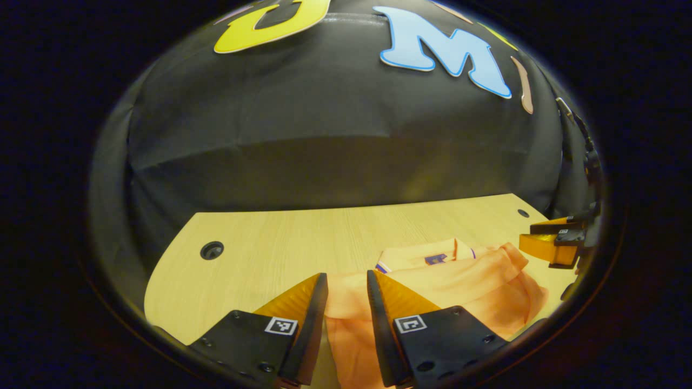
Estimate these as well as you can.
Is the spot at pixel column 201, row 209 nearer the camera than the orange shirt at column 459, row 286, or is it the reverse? The orange shirt at column 459, row 286.
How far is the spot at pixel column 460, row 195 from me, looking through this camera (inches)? 16.8 inches.
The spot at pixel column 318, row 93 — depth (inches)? 10.4 inches.
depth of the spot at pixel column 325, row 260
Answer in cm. 26.5 centimeters.
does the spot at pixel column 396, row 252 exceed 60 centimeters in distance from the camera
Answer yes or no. No.
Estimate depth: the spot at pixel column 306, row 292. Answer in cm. 10.9 centimeters.
